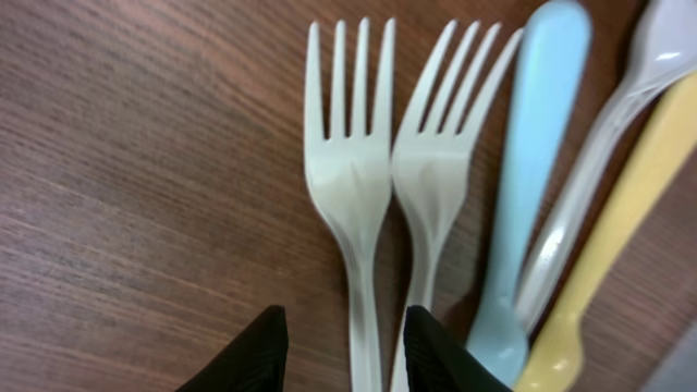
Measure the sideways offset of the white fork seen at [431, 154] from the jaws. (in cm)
Right by 2.7cm.
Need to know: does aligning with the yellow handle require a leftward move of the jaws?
Nope.
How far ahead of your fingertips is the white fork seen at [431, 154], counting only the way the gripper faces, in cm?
3.7cm.
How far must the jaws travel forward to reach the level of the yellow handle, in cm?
5.0cm.
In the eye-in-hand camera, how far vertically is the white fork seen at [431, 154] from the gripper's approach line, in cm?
Up by 3.5cm.
